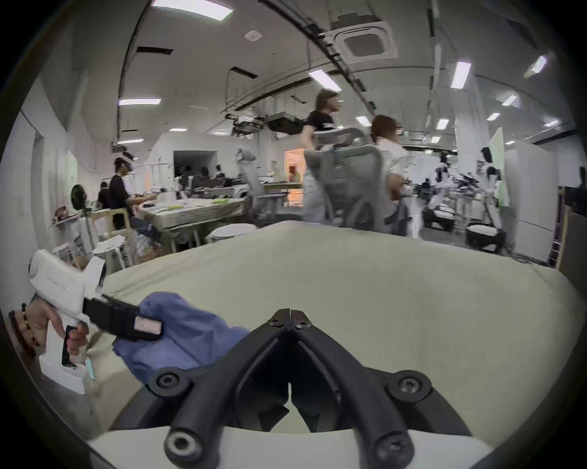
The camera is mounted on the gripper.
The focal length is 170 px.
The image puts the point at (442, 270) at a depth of 437 mm.
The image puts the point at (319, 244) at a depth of 736 mm.
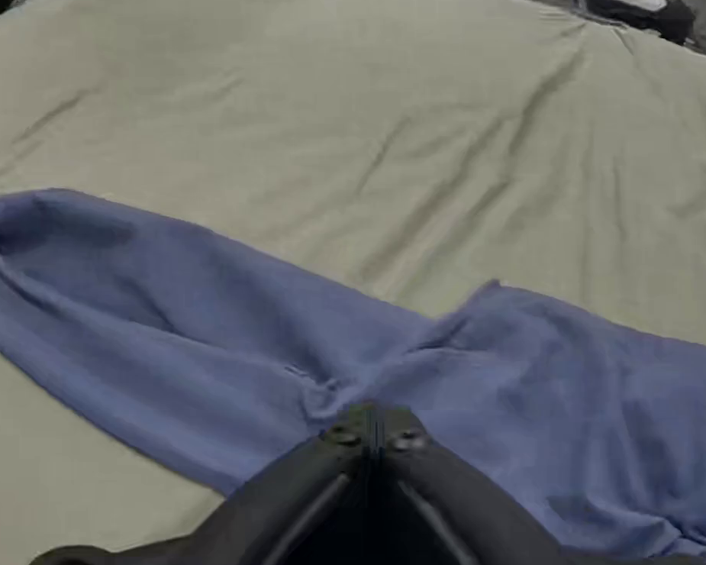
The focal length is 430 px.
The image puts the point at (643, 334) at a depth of 232 mm.
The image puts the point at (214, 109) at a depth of 409 mm.
